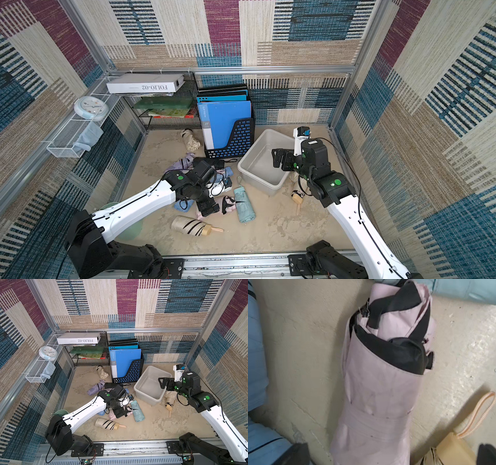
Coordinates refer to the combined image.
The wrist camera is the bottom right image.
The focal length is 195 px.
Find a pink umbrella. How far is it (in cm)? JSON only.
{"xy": [380, 391], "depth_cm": 14.0}
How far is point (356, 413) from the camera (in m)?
0.152
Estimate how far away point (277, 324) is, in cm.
19.8
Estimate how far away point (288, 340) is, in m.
0.199
